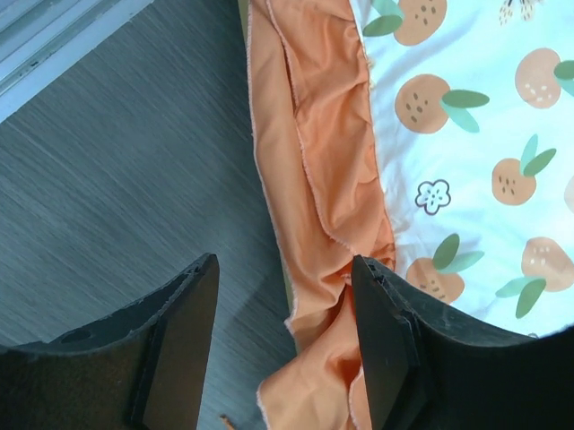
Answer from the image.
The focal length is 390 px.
(1) How far does the point at (573, 114) sit from the point at (71, 210)?
(1) 26 inches
(2) 48 inches
(3) 8 inches
(4) 14 inches
Solution: 4
(2) Let me know the depth of the point at (570, 36).
(1) 10 inches
(2) 5 inches
Solution: 1
(3) Distance of the point at (570, 36) relative to the point at (363, 307)?
(1) 10 inches
(2) 6 inches
Solution: 1
(4) Is the point at (363, 307) nearer to the camera than the point at (71, 210), or the other way round?
(1) the point at (363, 307)
(2) the point at (71, 210)
Solution: 1
